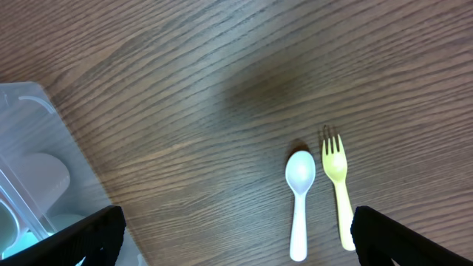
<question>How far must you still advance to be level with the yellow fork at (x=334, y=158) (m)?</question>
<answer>0.151</answer>
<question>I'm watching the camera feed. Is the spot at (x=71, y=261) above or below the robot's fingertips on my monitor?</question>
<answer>below</answer>
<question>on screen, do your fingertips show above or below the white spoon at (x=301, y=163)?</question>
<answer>below</answer>
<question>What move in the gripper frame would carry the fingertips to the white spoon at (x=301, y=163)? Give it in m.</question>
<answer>0.071 to the right; 0.067 down; 0.149 forward</answer>
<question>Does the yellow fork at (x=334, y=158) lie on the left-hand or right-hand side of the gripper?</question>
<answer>right</answer>
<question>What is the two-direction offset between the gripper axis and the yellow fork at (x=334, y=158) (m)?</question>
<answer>0.107 to the right; 0.062 down</answer>
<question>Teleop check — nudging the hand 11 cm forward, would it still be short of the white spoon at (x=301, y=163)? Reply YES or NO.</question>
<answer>YES</answer>
